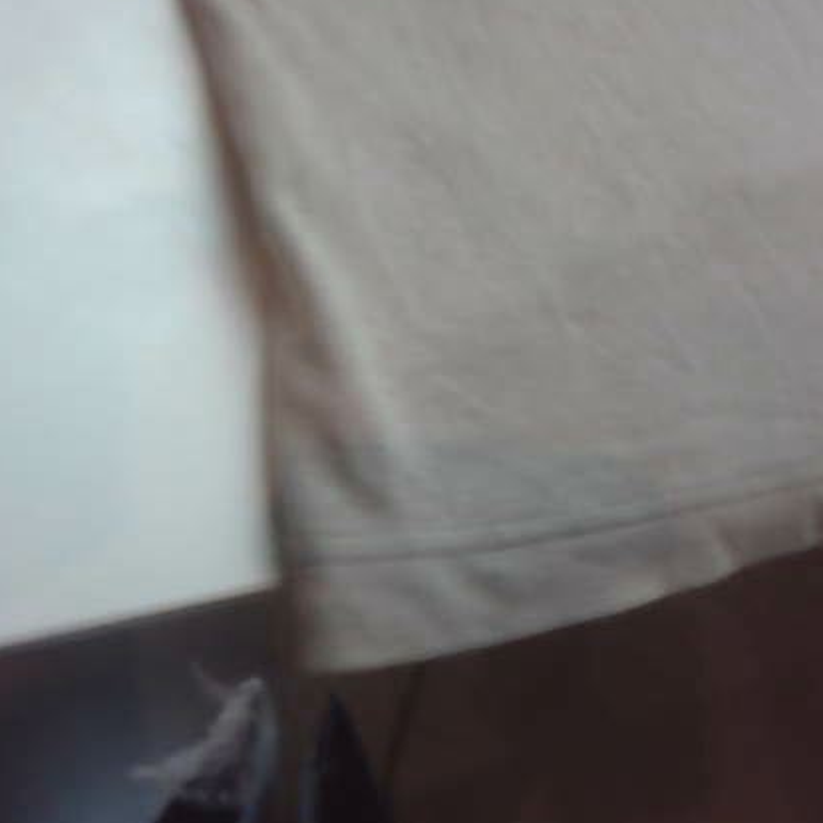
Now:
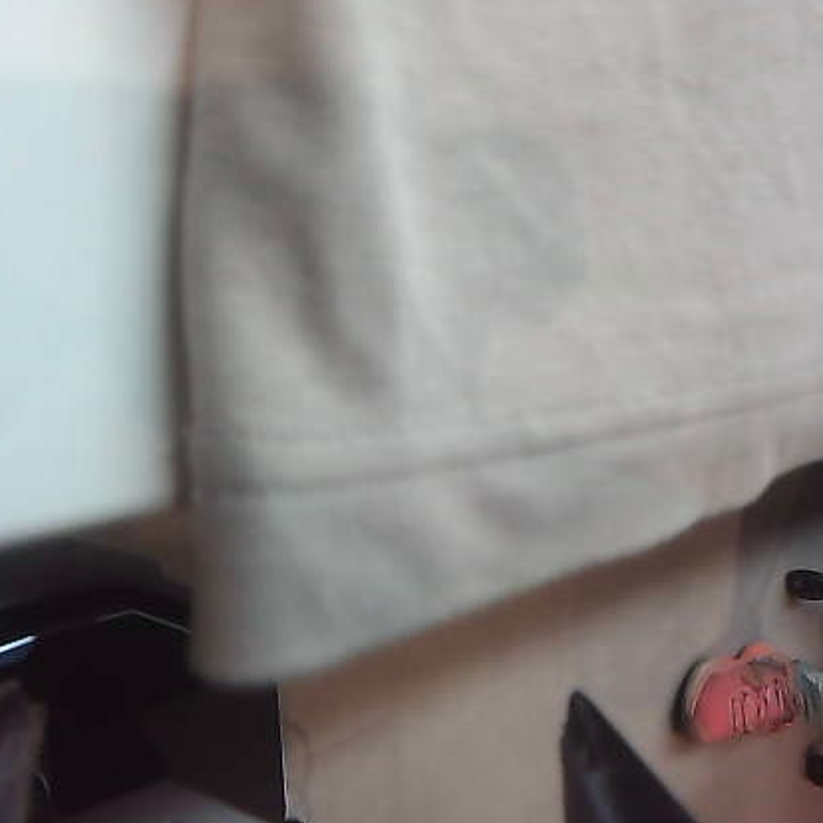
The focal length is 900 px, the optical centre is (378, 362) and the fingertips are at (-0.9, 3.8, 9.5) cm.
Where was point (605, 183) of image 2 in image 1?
[527, 382]
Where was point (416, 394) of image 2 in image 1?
[412, 511]
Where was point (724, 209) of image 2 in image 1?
[629, 383]
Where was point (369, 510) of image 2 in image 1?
[391, 575]
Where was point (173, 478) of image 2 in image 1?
[281, 569]
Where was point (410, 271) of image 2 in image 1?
[397, 442]
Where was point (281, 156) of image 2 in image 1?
[314, 394]
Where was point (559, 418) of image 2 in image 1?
[521, 523]
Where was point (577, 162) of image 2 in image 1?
[504, 372]
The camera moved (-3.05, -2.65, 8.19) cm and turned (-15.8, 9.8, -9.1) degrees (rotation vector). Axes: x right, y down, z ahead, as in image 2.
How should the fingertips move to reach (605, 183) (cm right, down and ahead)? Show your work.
Same point in image 1: (527, 382)
Lens distortion: small
With the camera's turn undone = (527, 382) rotated by (15.8, -9.8, 9.1) degrees = (388, 142)
Disparity in x = 388 - 605 = -217 px
Pixels from centre = 388 - 378 = 10 px
Depth = (focal length * move right - pixels from centre * move ahead) / disparity = (900 * (-3.05) - 10 * 8.19) / (-217) = (-2745 - 81.9) / (-217) = -2826.9 / (-217) = 13.0 cm
Right of the camera = (x - centre x) * depth / focal length = (605 - 378) * 13.0 / 900 = 3.3 cm
Down from the camera = (y - centre y) * depth / focal length = (183 - 362) * 13.0 / 900 = -2.6 cm
Offset = (right, down, depth) - fingertips = (3.3, -2.6, 13.0) - (-0.9, 3.8, 9.5) = (4.2, -6.4, 3.5) cm
Between the fingers? no
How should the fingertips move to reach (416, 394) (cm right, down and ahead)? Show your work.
Same point in image 1: (412, 511)
Lens distortion: small
With the camera's turn undone = (412, 511) rotated by (15.8, -9.8, 9.1) degrees = (253, 253)
Disparity in x = 253 - 416 = -163 px
Pixels from centre = 253 - 378 = -125 px
Depth = (focal length * move right - pixels from centre * move ahead) / disparity = (900 * (-3.05) - (-125) * 8.19) / (-163) = (-2745 - (-1023.75)) / (-163) = -1721.25 / (-163) = 10.6 cm
Right of the camera = (x - centre x) * depth / focal length = (416 - 378) * 10.6 / 900 = 0.4 cm
Down from the camera = (y - centre y) * depth / focal length = (394 - 362) * 10.6 / 900 = 0.4 cm
Offset = (right, down, depth) - fingertips = (0.4, 0.4, 10.6) - (-0.9, 3.8, 9.5) = (1.3, -3.4, 1.1) cm
Between the fingers? no
